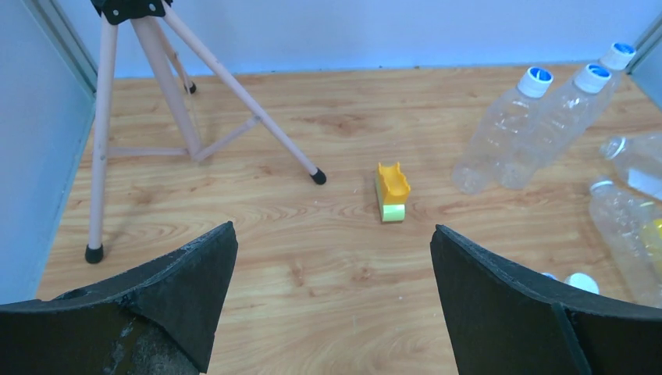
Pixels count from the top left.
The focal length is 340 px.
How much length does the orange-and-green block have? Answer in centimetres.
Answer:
8.4cm
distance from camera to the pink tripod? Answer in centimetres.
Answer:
39.1cm
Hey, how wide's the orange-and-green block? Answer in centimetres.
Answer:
4.7cm
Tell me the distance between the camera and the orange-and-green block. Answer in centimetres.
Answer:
47.2cm
